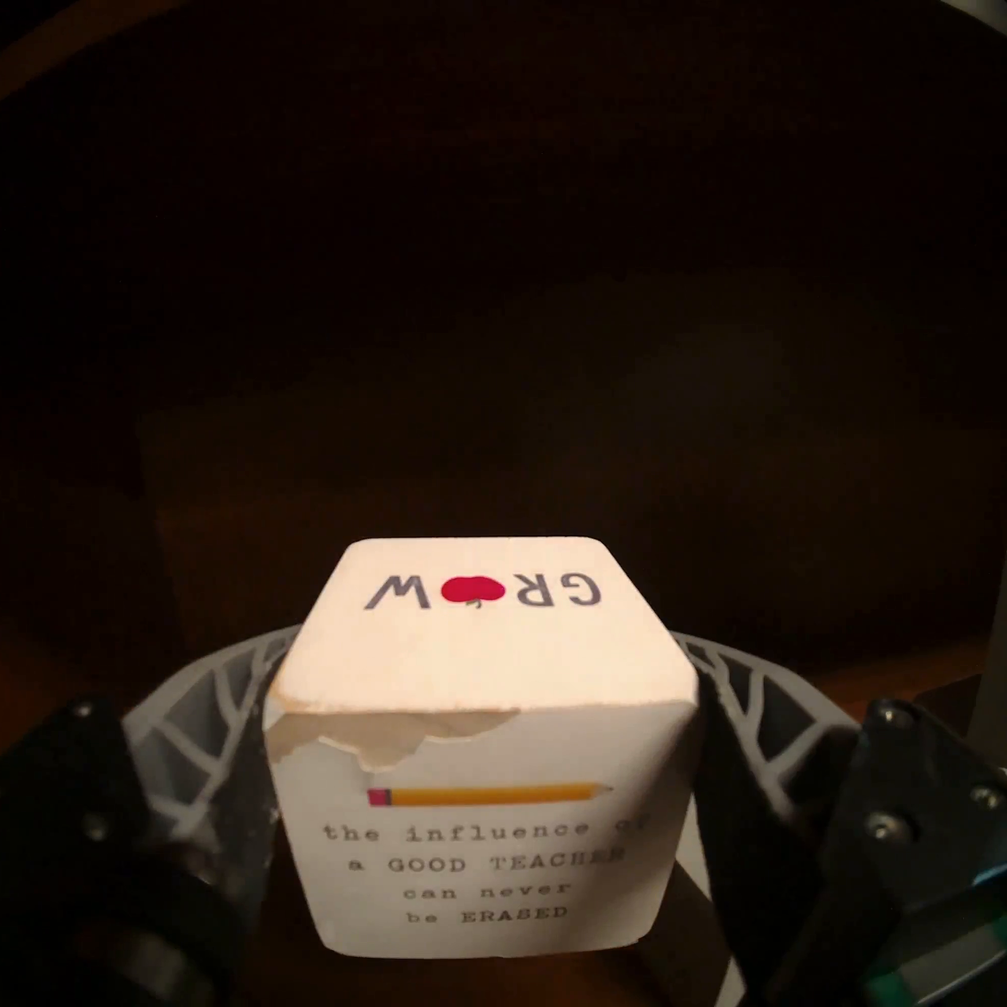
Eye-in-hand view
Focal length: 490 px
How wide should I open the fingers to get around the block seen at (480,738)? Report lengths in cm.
My estimate is 7.0 centimetres.
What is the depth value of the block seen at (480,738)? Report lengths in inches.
Close to 2.9 inches.
